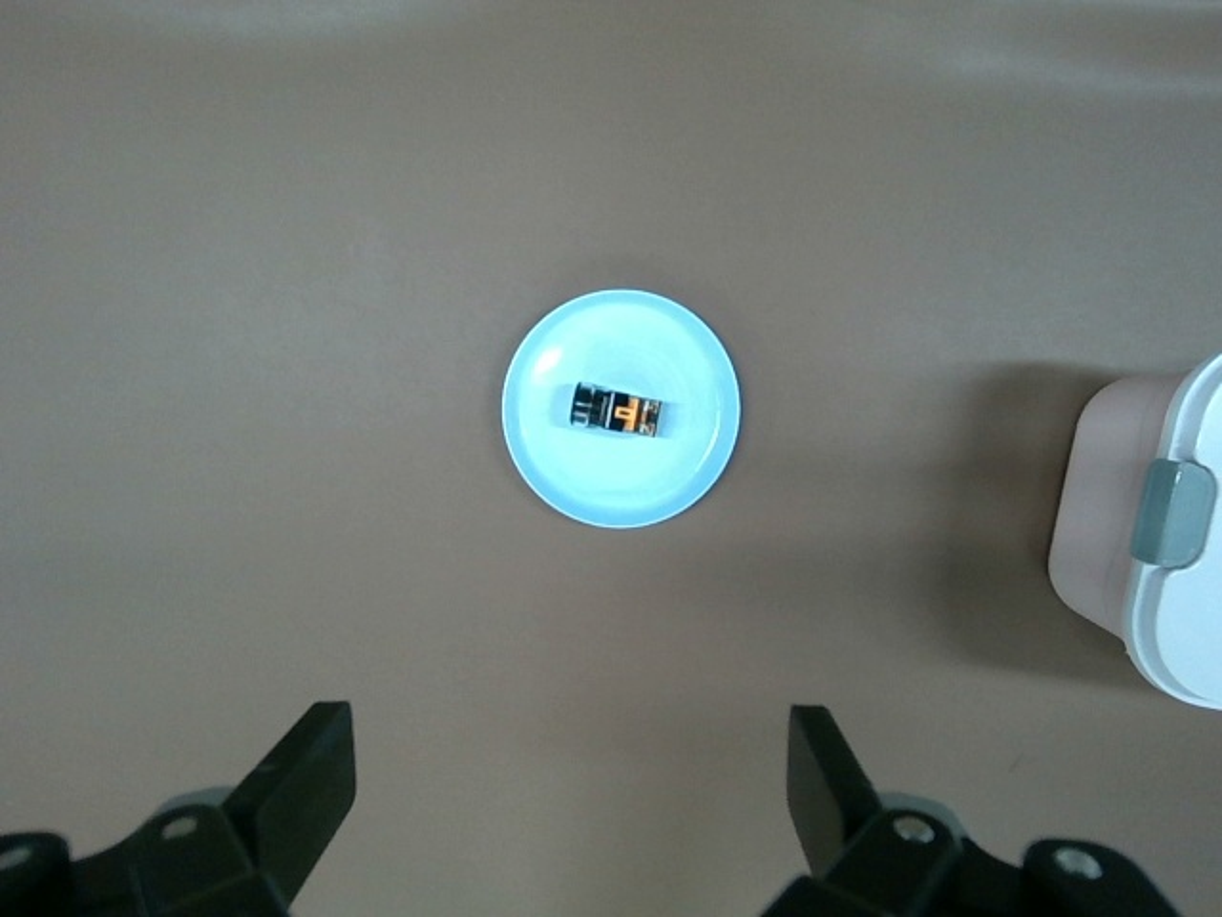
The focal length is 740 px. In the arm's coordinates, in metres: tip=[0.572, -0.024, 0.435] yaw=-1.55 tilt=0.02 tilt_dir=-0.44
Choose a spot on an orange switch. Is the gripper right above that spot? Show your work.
Orange switch: pixel (621, 409)
Where the gripper would land: (600, 507)
Error right in the image ≈ 0.018 m
Error up in the image ≈ 0.079 m
Image right, in the arm's axes = (cos(yaw), sin(yaw)) = (cos(-1.55), sin(-1.55)) = (0.021, -1.000)
Image up, in the arm's axes = (-sin(yaw), cos(yaw)) = (1.000, 0.021)
Move = error right × image right + error up × image up = 0.018 × (0.021, -1.000) + 0.079 × (1.000, 0.021) = (0.079, -0.016) m
Goal = tip + move = (0.572, -0.024) + (0.079, -0.016) = (0.651, -0.040) m
Length of the move = √(0.079² + (-0.016)²) = 0.081 m
Lined up (within 0.02 m)? 0.081 ≥ 0.02, so no
